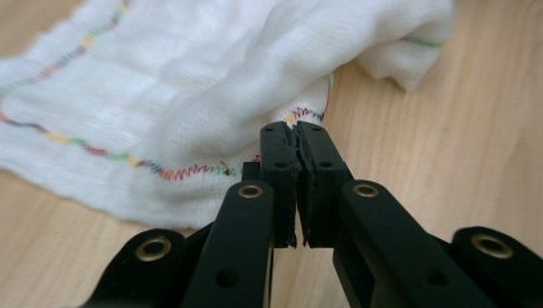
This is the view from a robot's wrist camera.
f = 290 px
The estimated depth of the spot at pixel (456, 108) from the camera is 15.9 centimetres.
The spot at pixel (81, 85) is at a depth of 17.0 centimetres.
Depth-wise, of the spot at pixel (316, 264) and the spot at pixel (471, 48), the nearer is the spot at pixel (316, 264).
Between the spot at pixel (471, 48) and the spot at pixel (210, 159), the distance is 17.2 centimetres.
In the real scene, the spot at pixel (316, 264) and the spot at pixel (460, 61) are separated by 14.8 centimetres, point to point.
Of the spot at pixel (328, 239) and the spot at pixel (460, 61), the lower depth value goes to the spot at pixel (328, 239).
